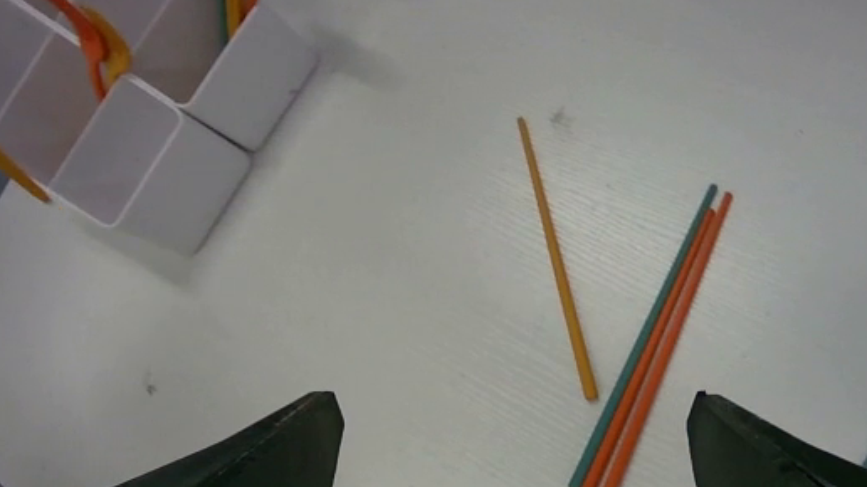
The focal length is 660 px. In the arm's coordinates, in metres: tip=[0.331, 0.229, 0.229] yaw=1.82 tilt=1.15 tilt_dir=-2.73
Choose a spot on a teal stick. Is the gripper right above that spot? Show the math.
Teal stick: pixel (711, 192)
Spot straight below the gripper: (655, 458)
Gap right in the image ≈ 0.041 m
Gap up in the image ≈ 0.145 m
Image right, in the arm's axes = (cos(yaw), sin(yaw)) = (cos(1.82), sin(1.82)) = (-0.247, 0.969)
Image up, in the arm's axes = (-sin(yaw), cos(yaw)) = (-0.969, -0.247)
Move = gap right × image right + gap up × image up = 0.041 × (-0.247, 0.969) + 0.145 × (-0.969, -0.247) = (-0.151, 0.004) m
Target = tip + move = (0.331, 0.229) + (-0.151, 0.004) = (0.180, 0.233) m
Length of the move = √((-0.151)² + 0.004²) = 0.151 m
Lined up (within 0.02 m)? 0.151 ≥ 0.02, so no
